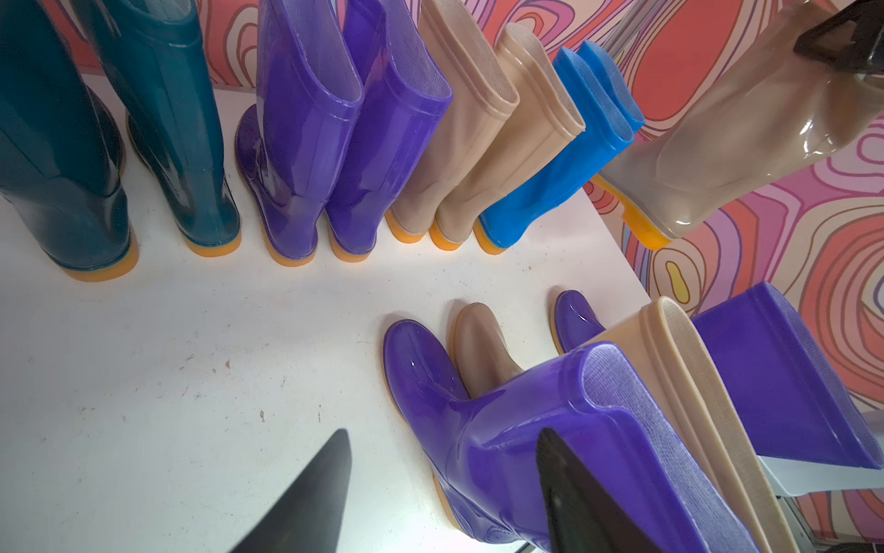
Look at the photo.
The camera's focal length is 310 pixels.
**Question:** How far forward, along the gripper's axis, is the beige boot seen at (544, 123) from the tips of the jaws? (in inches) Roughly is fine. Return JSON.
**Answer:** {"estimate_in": 12}

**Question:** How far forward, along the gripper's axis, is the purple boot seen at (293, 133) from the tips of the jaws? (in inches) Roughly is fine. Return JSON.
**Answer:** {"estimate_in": 7}

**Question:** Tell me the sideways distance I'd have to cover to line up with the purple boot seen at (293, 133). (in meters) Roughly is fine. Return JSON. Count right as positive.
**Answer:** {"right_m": -0.11}

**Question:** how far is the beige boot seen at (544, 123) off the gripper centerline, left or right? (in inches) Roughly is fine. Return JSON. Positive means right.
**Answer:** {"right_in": 4}

